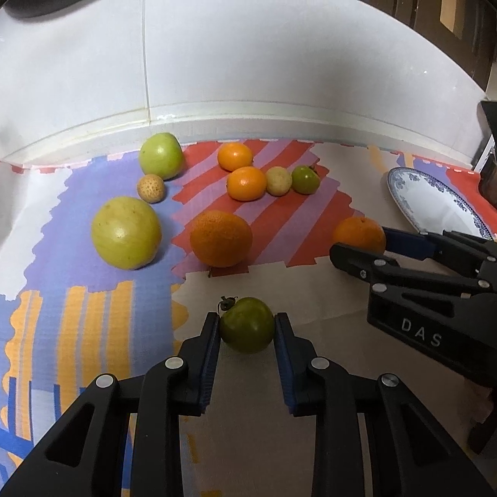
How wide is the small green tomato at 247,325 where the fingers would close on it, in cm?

2.7 centimeters

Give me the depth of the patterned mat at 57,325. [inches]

4.7 inches

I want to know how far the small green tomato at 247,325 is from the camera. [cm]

10.3 centimeters

